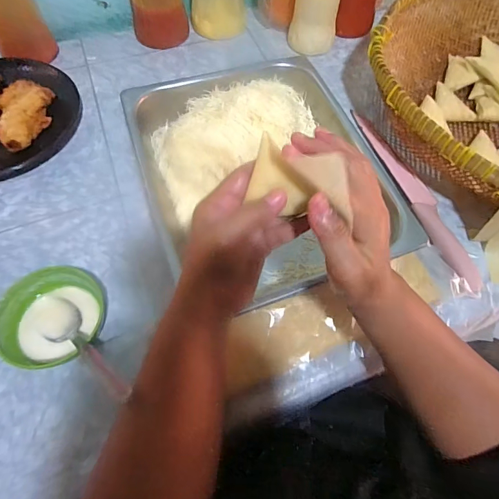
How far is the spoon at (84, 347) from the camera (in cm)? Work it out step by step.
Edges: (42, 317), (131, 393)
True size across the view ≈ 10.5 cm
Size in pixels = √((131 - 42)² + (393 - 317)²) = 117 px
Focal length ≈ 400 px
Depth = focal length · true size / size in pixels = 400 · 10.5 / 117 = 35.9 cm
